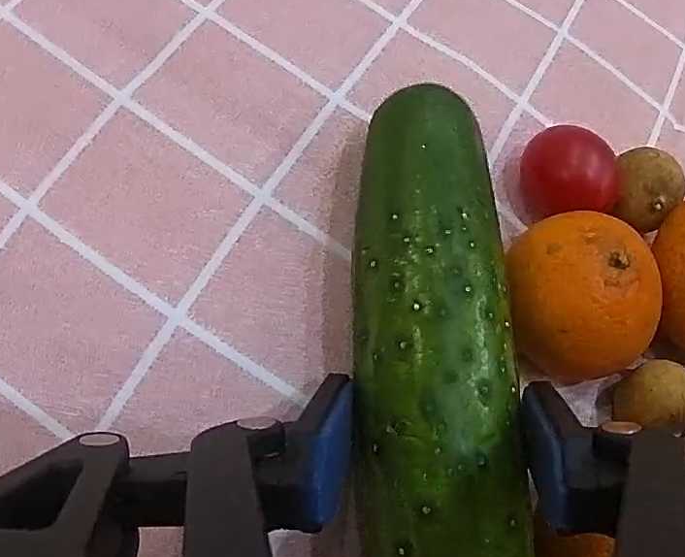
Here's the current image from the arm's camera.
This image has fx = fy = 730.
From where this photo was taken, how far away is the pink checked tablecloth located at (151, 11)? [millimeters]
205

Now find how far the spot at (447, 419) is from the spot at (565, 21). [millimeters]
176

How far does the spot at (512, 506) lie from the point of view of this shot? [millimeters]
138

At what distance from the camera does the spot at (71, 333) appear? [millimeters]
171

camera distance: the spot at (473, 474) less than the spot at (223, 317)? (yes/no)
yes

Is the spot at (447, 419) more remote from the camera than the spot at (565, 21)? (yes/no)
no

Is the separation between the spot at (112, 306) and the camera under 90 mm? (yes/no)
no

